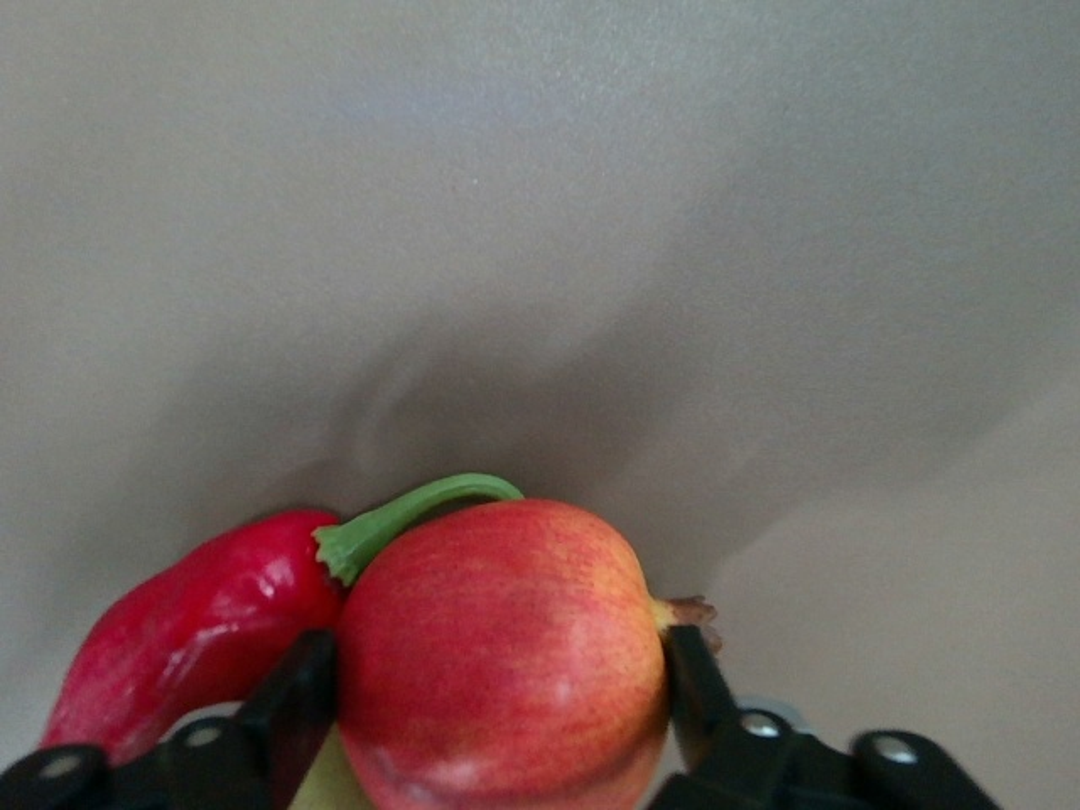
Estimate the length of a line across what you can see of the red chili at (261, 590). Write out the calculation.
Actual span: about 3.1 cm
Opposite edges: (225, 533), (293, 640)
Span in the image = sqrt((293 - 225)^2 + (640 - 533)^2) = 127 px
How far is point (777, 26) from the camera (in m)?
0.143
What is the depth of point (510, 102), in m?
0.148
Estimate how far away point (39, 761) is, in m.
0.098
